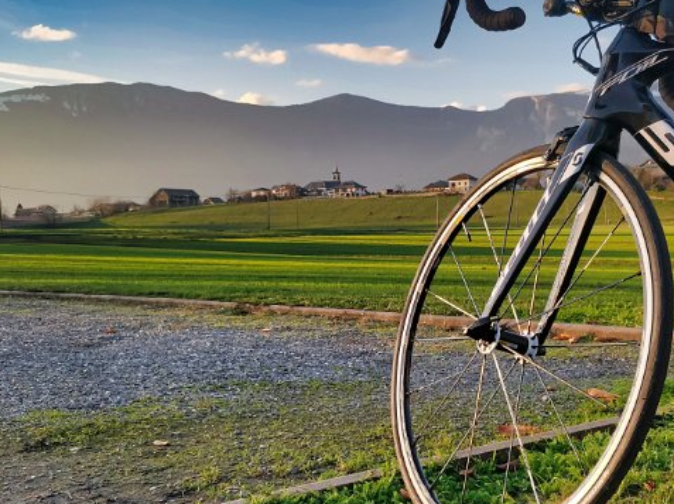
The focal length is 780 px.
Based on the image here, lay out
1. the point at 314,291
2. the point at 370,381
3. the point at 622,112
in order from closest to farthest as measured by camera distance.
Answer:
the point at 622,112, the point at 370,381, the point at 314,291

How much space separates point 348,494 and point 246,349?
13.7 feet

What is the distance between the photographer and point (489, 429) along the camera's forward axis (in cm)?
447

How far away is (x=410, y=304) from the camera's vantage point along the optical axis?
342 centimetres

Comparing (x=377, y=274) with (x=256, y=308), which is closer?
(x=256, y=308)

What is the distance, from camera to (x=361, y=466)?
378 centimetres

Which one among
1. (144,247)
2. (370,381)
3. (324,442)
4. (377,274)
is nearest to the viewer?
(324,442)

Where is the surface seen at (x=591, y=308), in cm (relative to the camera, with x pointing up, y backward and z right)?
(-70, -952, 314)

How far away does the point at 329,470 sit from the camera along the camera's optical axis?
3739 millimetres

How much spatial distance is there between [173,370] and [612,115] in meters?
4.76

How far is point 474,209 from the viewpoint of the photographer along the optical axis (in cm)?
322

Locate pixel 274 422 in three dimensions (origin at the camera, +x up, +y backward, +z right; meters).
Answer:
(-1.04, -4.75, -0.38)

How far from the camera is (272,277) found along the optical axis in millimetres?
15911

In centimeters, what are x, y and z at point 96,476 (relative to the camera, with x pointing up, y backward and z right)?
(-109, -382, -117)

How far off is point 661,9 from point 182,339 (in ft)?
21.4

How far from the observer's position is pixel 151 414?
5.06m

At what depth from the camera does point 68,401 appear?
5.51 metres

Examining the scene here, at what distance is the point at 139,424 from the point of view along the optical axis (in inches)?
189

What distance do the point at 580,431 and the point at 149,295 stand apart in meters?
9.02

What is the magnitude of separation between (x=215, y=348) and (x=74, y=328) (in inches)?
96.3

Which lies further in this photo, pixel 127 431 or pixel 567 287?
pixel 127 431

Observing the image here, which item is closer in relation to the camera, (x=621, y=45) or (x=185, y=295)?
(x=621, y=45)

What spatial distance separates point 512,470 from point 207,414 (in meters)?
2.16
